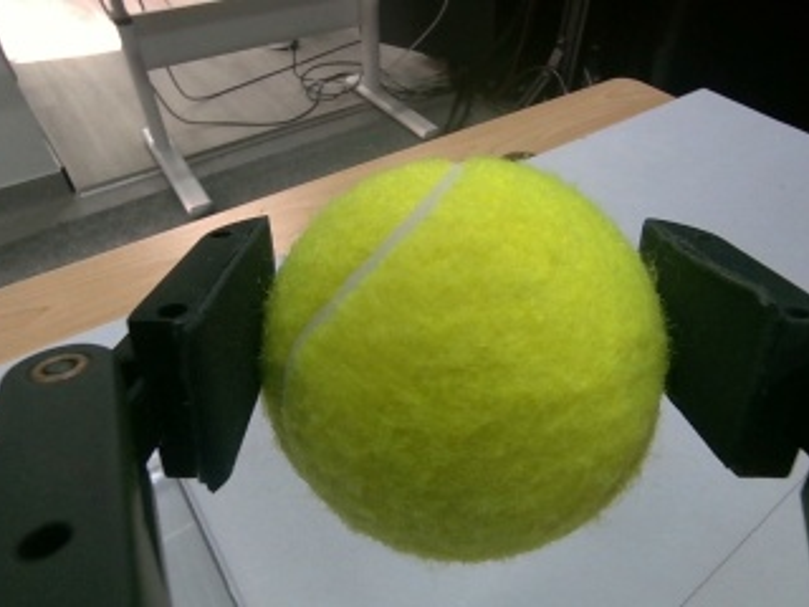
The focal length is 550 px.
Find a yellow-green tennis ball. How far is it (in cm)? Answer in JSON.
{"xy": [466, 357], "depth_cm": 7.6}
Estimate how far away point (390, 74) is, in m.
2.206
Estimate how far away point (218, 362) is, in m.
0.083
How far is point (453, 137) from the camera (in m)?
0.549
